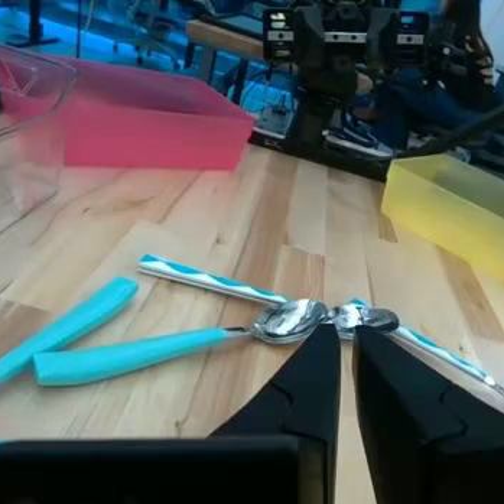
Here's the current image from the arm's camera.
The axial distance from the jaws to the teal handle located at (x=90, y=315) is 15.6 cm.
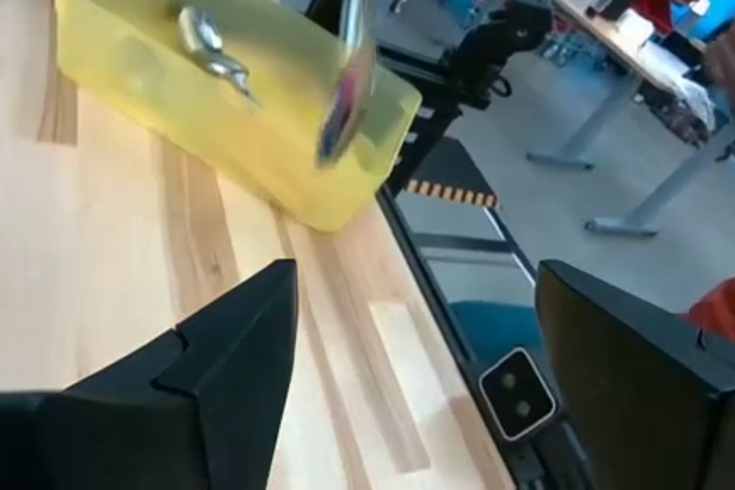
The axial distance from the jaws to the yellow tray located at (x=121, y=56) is 27.4 cm.
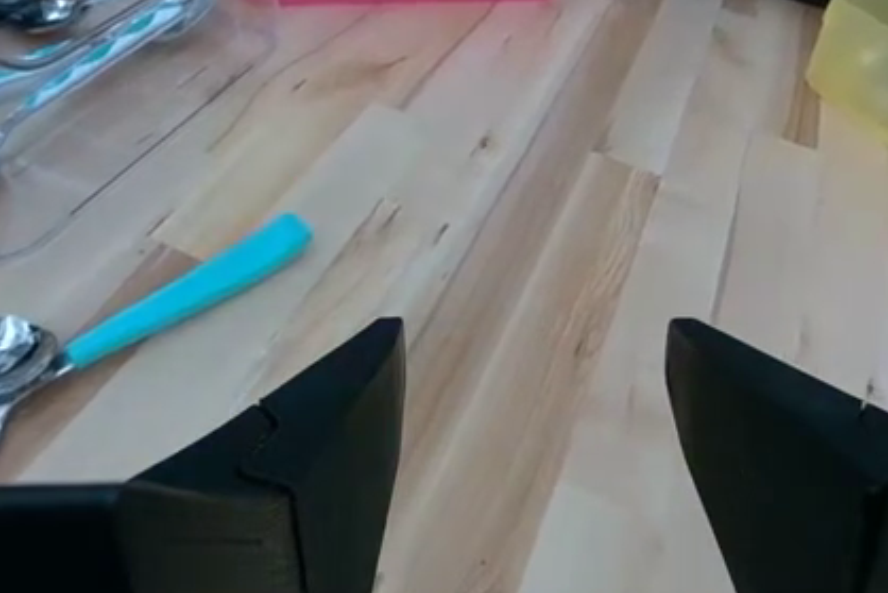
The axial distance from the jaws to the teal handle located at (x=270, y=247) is 19.3 cm.
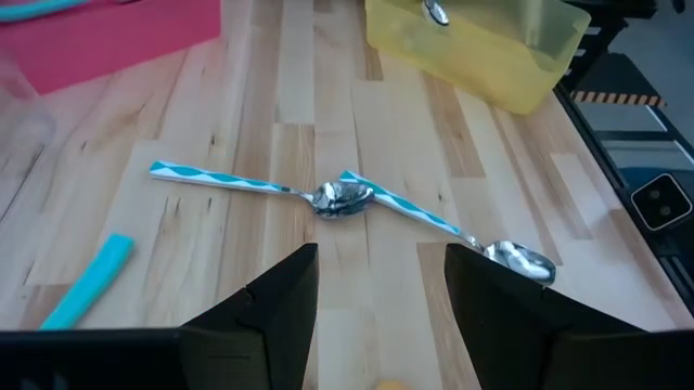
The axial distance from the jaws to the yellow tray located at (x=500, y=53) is 32.5 cm.
